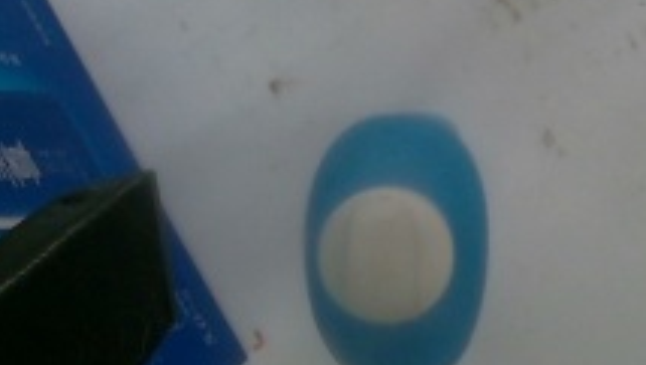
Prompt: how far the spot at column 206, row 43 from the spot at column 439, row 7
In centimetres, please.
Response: roughly 12.2 cm

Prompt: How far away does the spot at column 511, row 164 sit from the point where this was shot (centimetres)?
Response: roughly 32.7 cm

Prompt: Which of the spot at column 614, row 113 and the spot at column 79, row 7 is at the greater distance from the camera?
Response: the spot at column 79, row 7

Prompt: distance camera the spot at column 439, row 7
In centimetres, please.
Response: roughly 32.8 cm

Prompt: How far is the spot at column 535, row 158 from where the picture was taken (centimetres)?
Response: roughly 32.4 cm

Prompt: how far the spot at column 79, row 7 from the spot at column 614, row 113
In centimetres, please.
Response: roughly 28.3 cm

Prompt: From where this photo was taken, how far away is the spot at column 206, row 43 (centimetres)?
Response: roughly 35.2 cm

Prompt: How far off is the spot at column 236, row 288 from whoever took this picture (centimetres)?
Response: roughly 35.8 cm

